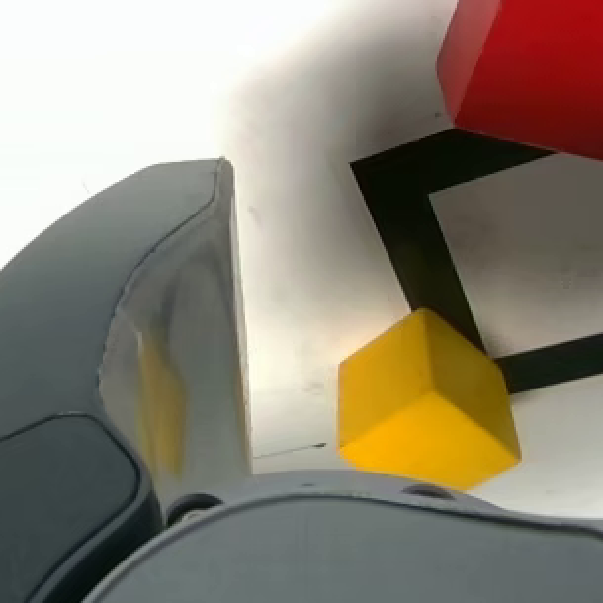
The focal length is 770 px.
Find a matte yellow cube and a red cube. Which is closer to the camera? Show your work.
Matte yellow cube: at (424, 404), depth: about 23.2 cm
Red cube: at (570, 28), depth: about 16.2 cm
Depths: 16.2 < 23.2
Closer to the camera: red cube
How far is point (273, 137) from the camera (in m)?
0.23
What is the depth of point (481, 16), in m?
0.17
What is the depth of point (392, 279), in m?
0.25
